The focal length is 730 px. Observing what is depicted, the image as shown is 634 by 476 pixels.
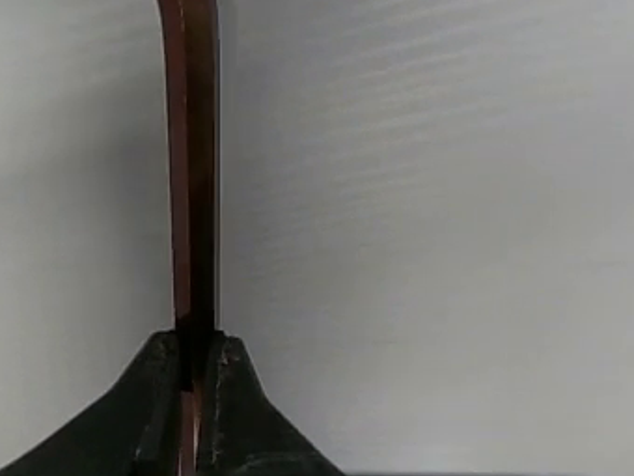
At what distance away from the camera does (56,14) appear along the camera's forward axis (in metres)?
0.122

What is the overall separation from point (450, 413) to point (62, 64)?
0.120m

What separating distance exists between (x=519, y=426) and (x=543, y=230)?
57mm

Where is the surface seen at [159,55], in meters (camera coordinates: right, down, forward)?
(-0.028, -0.032, 0.128)

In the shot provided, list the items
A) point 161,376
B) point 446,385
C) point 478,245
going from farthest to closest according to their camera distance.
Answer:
point 446,385 → point 478,245 → point 161,376

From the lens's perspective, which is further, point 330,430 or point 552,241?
point 330,430

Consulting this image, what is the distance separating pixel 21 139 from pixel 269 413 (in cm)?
7.2

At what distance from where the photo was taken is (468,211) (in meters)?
0.151

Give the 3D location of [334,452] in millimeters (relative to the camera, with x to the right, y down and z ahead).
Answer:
(4, 54, 184)

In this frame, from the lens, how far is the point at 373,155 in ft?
0.467

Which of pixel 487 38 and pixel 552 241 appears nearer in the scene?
pixel 487 38

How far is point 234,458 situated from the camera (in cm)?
8.3

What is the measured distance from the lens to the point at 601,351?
0.175 m

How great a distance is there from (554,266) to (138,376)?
9.2 centimetres

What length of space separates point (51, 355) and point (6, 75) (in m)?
0.065

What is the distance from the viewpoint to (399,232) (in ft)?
0.498

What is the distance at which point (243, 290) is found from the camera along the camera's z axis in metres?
0.155

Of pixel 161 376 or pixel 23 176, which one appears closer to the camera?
pixel 161 376

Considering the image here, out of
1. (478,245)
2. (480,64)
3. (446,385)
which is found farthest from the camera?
(446,385)

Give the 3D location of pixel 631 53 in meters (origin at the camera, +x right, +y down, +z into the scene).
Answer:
(0.055, -0.032, 0.138)

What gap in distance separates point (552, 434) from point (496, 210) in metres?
0.069

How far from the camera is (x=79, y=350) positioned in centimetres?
15.9

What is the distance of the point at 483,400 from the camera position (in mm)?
180
